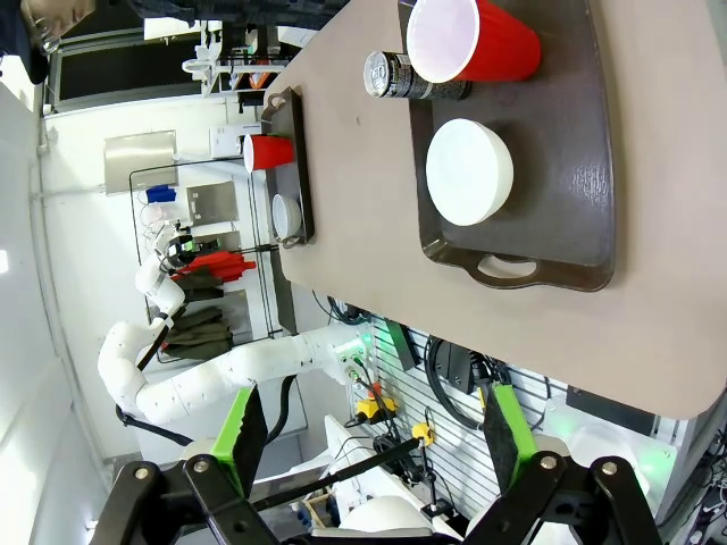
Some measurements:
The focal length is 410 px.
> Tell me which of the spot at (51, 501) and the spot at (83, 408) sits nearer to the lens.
The spot at (51, 501)
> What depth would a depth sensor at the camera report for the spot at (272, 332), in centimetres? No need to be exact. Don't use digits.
Four hundred sixty-six centimetres
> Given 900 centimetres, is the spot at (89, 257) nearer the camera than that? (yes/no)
Yes
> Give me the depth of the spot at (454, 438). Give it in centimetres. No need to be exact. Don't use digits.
Eighty-seven centimetres
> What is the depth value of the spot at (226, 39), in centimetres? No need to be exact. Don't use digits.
Two hundred thirty-two centimetres
